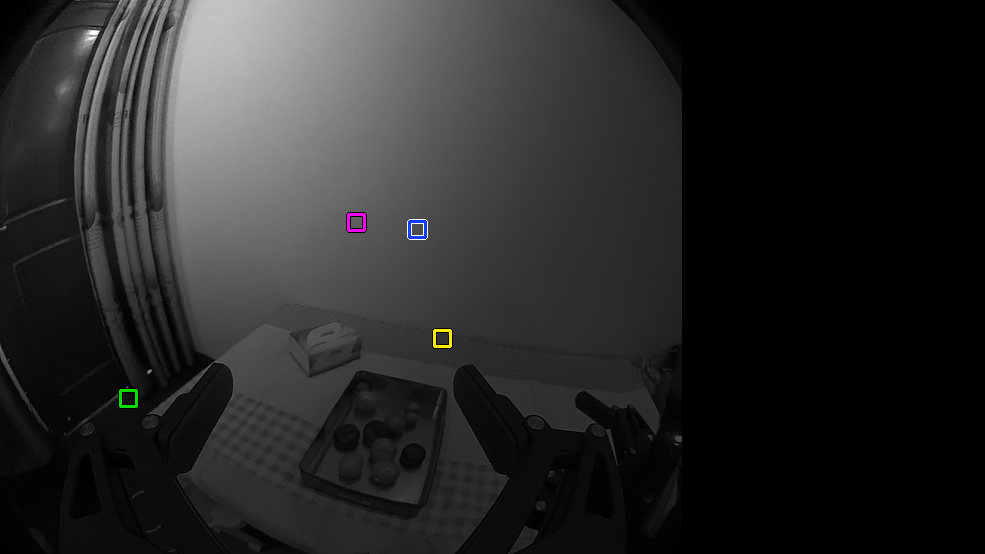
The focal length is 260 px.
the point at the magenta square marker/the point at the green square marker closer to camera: The point at the magenta square marker
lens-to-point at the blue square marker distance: 0.614 m
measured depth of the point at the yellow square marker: 0.659 m
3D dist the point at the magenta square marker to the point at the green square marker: 1.341 m
